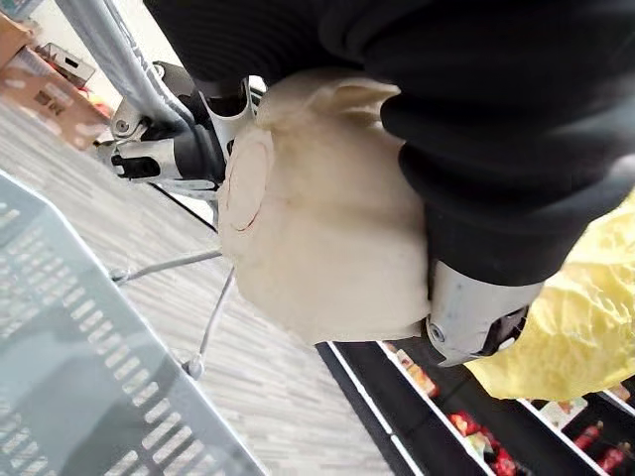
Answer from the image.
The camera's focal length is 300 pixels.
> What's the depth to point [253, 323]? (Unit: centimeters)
160 cm
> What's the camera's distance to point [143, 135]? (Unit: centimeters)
23 cm
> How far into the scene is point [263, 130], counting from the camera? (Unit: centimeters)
8 cm
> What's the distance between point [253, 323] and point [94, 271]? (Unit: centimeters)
140 cm
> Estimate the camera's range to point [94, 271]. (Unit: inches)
11 in
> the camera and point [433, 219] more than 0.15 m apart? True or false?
False
